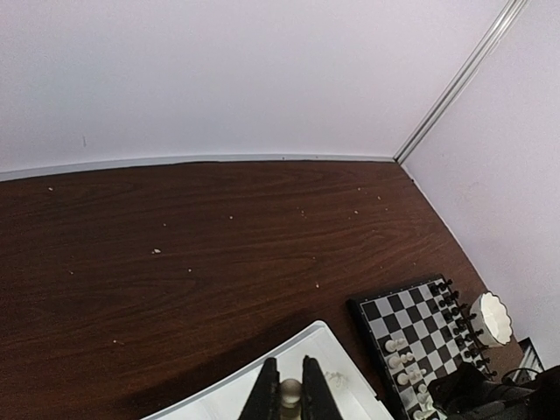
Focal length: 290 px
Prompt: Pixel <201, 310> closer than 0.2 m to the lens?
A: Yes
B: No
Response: B: No

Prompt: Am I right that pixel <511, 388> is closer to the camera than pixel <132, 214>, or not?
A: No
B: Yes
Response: B: Yes

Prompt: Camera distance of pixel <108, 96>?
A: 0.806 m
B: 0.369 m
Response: B: 0.369 m

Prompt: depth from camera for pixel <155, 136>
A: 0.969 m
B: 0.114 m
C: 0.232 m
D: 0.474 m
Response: D: 0.474 m

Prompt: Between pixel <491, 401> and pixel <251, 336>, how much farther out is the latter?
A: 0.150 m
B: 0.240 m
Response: A: 0.150 m

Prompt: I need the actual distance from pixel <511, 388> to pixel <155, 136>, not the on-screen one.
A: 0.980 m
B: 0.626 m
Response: B: 0.626 m

